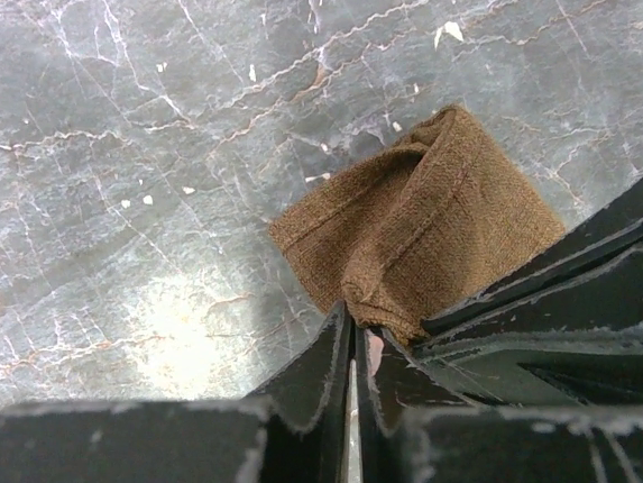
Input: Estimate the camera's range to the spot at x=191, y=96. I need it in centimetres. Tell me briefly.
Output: The spot at x=191, y=96 is at a depth of 17.0 cm.
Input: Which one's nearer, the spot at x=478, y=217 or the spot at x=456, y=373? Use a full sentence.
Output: Of the spot at x=456, y=373 and the spot at x=478, y=217, the one nearer the lens is the spot at x=456, y=373.
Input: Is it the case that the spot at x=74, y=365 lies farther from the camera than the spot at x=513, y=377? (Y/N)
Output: Y
